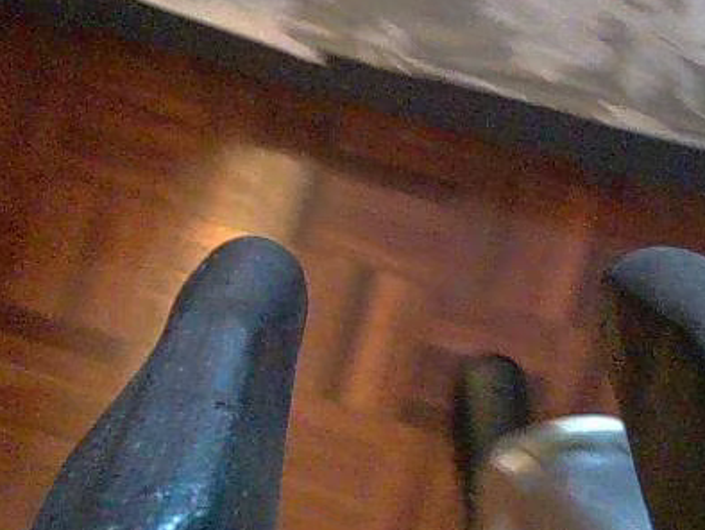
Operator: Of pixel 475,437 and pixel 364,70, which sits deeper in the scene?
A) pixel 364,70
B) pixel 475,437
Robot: B
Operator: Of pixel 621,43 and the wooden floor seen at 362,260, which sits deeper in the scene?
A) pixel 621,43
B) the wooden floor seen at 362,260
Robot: B
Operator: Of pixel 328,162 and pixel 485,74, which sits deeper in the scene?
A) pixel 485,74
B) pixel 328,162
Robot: B
